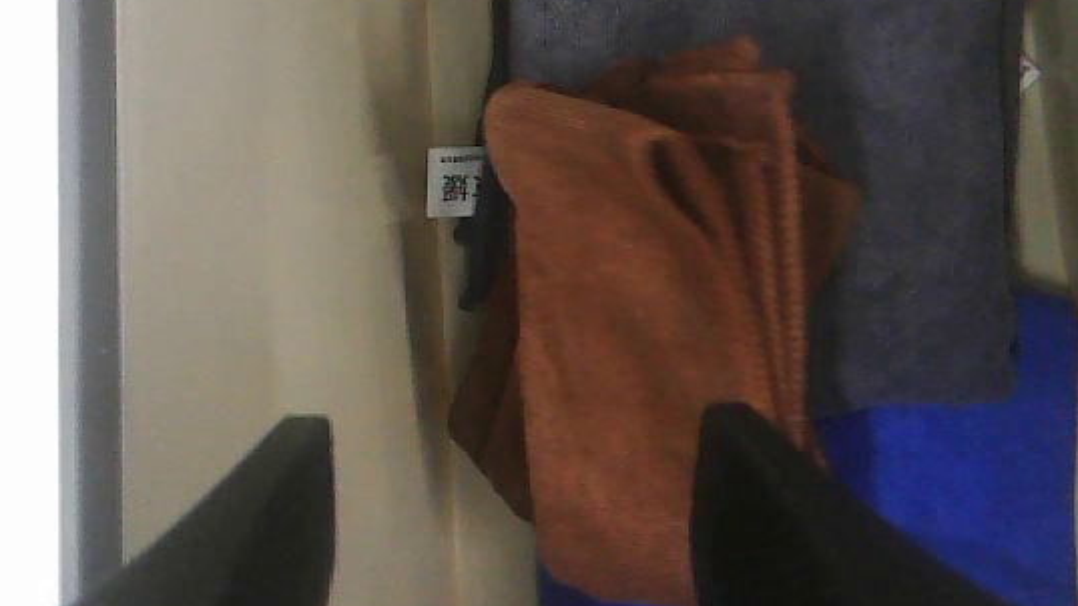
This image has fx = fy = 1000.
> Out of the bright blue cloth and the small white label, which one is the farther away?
the small white label
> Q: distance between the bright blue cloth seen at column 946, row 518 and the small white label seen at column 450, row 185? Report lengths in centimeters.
19.4 cm
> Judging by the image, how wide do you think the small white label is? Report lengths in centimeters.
2.0 cm
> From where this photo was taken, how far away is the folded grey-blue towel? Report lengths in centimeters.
31.5 cm
